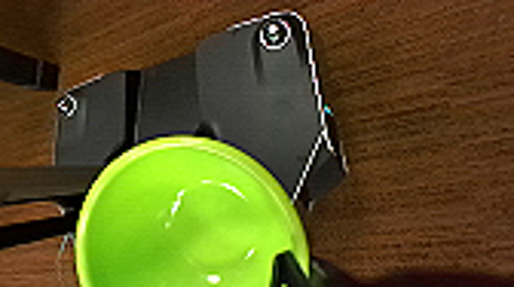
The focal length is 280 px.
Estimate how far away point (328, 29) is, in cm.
68.8
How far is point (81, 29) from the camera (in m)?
1.026
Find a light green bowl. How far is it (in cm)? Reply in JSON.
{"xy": [188, 224], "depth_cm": 16.9}
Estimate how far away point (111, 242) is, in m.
0.151
